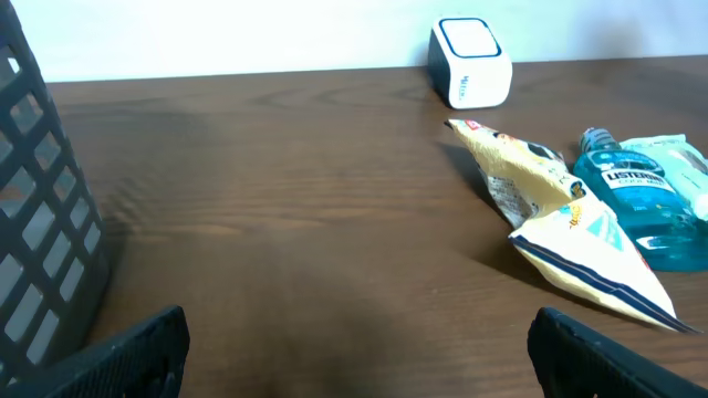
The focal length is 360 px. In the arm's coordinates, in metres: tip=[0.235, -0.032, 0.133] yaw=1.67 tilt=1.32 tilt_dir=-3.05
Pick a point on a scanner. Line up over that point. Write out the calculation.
Scanner: pixel (470, 60)
Where the gripper would land: below the picture
Error right in the picture ≈ 0.146 m
Error up in the picture ≈ 0.412 m
Picture right, in the arm's axes = (cos(yaw), sin(yaw)) = (cos(1.67), sin(1.67)) = (-0.099, 0.995)
Picture up, in the arm's axes = (-sin(yaw), cos(yaw)) = (-0.995, -0.099)
Move = error right × picture right + error up × picture up = 0.146 × (-0.099, 0.995) + 0.412 × (-0.995, -0.099) = (-0.424, 0.104) m
Goal = tip + move = (0.235, -0.032) + (-0.424, 0.104) = (-0.189, 0.072) m
Distance to move = √((-0.424)² + 0.104²) = 0.437 m
Lined up already (within 0.02 m)? 0.437 ≥ 0.02, so no
